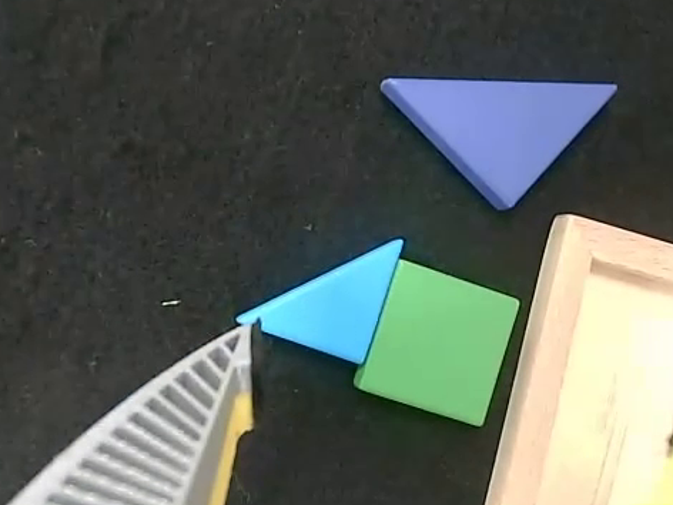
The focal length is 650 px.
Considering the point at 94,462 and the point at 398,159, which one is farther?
the point at 398,159

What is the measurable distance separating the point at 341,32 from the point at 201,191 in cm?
5.6

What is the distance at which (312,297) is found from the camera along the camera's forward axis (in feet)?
0.527

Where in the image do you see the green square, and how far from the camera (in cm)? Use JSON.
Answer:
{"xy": [438, 343], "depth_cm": 16.7}

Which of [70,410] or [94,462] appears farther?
[70,410]

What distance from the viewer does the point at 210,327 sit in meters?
0.164

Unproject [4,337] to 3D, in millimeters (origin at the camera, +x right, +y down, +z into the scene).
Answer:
(-81, 21, 154)

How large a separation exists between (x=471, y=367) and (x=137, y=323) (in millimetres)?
85

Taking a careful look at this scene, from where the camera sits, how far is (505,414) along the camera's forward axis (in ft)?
0.591

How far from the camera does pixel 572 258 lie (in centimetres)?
18.1

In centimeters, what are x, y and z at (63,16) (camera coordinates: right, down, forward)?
(-6.8, -5.9, 15.7)

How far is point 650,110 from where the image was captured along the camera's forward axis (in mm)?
190

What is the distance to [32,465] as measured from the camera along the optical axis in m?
0.155

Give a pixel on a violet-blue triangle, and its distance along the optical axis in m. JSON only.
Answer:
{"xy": [502, 130], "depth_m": 0.173}

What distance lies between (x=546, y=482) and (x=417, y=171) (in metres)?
0.091

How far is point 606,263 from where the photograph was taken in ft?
0.602

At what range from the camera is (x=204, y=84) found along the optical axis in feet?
0.539

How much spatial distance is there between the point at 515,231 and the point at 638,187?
0.126 ft
